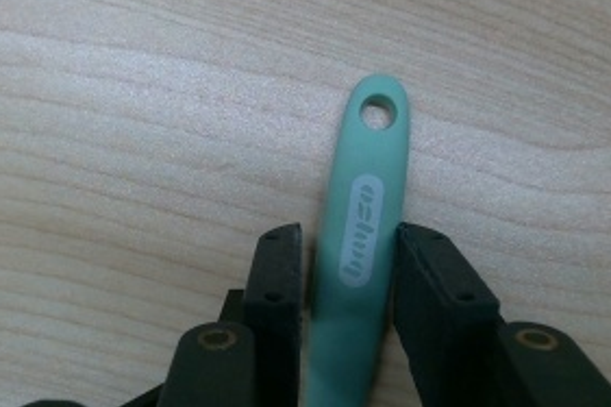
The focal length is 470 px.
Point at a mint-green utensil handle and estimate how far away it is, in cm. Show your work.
Location: (355, 288)
Endpoints: (314, 280), (388, 291)
Apparent span = sqrt((388 - 314)^2 + (291 - 280)^2) = 75 px
Actual span ≈ 1.4 cm
Distance = focal length * actual span / apparent span = 470 * 1.4 / 75 = 8.8 cm
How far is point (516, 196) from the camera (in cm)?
11.1
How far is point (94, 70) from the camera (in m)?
0.110
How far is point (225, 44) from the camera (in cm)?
10.9
